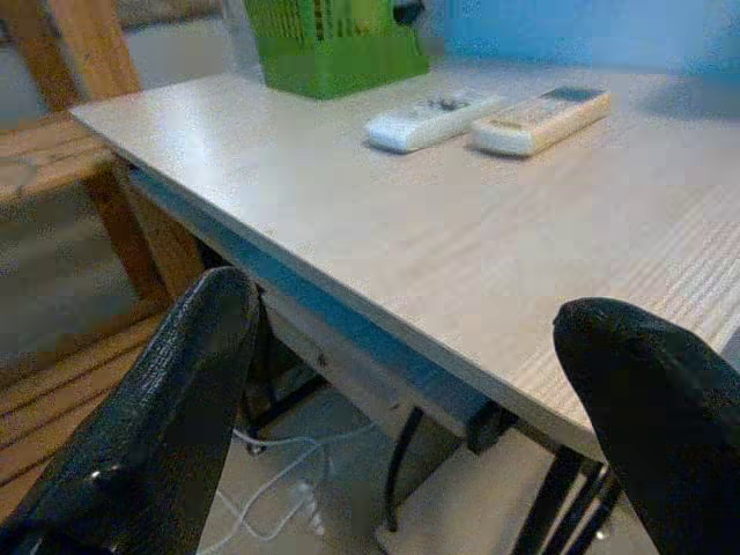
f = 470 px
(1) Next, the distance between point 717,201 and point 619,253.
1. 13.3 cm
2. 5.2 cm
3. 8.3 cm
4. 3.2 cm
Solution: 3. 8.3 cm
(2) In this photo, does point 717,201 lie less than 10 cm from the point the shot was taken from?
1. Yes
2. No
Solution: 2. No
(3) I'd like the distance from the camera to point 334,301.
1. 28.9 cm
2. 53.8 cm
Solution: 1. 28.9 cm
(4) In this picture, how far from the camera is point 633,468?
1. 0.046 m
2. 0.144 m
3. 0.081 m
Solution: 3. 0.081 m
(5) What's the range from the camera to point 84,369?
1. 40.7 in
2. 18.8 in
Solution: 1. 40.7 in
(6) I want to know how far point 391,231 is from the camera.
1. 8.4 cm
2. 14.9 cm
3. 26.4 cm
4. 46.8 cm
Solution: 3. 26.4 cm
